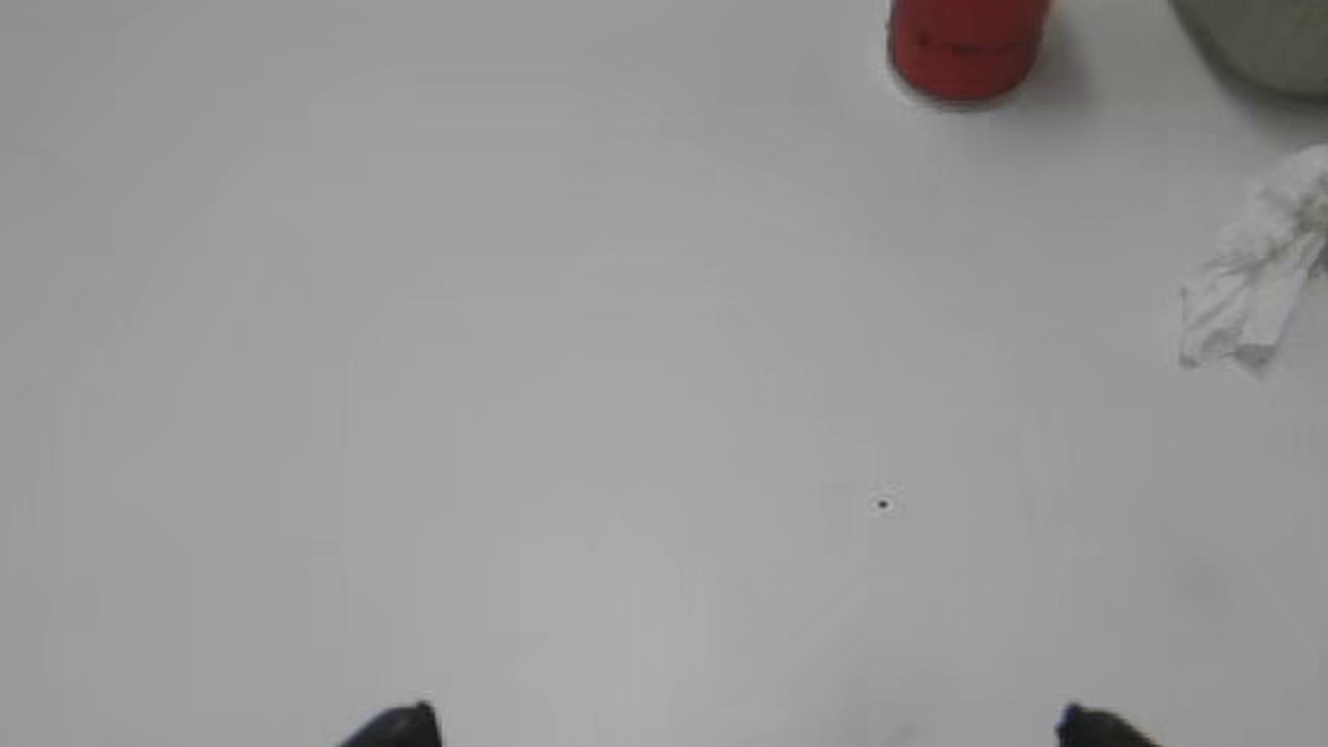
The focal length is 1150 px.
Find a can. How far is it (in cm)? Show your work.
Position in the image: (974, 22)
Edges: (889, 30), (1042, 30)
Span in the image = 1042 - 889 = 153 px
True span ~ 5.3 cm
Depth = focal length * true span / span in the image = 1150 * 5.3 / 153 = 39.8 cm
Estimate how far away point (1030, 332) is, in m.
0.382
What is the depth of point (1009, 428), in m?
0.366
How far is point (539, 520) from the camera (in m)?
0.353
